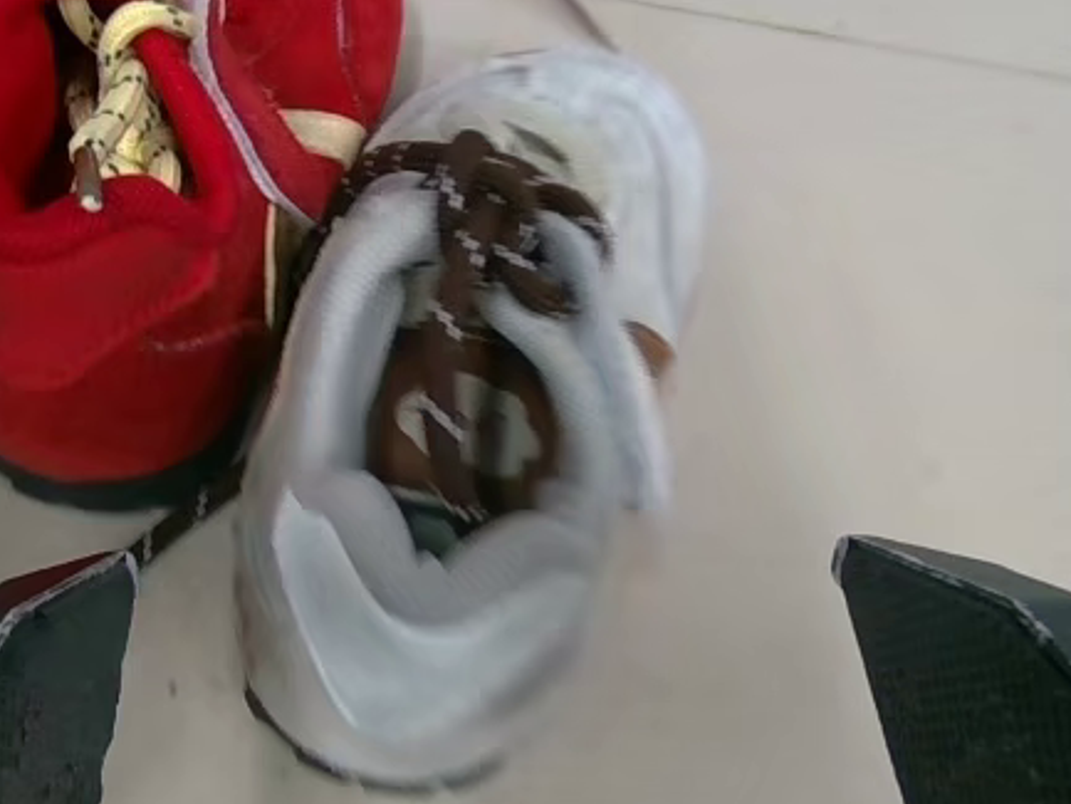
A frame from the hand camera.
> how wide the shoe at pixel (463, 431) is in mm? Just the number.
58
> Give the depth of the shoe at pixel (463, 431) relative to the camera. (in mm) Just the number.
138
